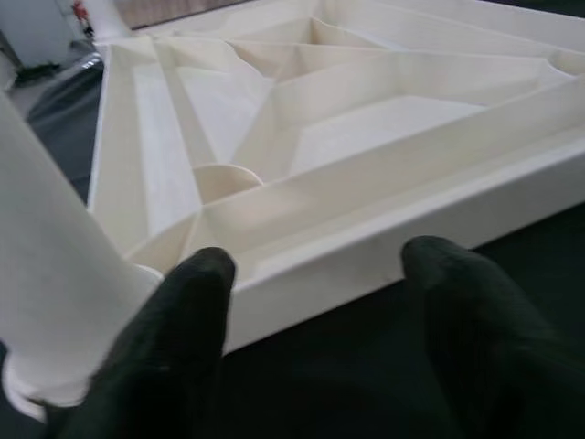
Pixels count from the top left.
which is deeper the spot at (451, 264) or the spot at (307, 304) the spot at (307, 304)
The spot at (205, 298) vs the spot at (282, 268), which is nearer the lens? the spot at (205, 298)
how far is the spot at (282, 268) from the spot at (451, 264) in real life 5.4 cm
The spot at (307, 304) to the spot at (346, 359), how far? 2.3 cm
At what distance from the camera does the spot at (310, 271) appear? 12.1 cm
